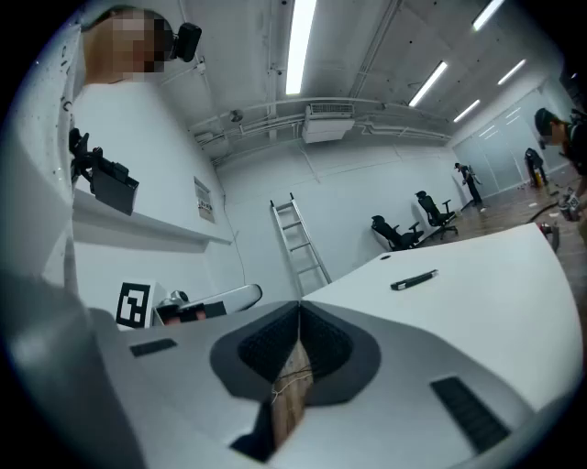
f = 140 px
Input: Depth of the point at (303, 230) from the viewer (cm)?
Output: 240.1 cm
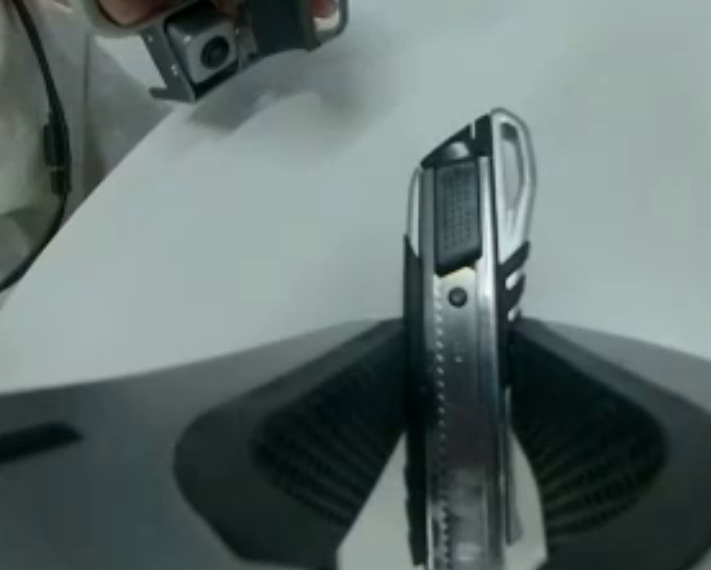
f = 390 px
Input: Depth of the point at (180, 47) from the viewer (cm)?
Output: 16.2 cm
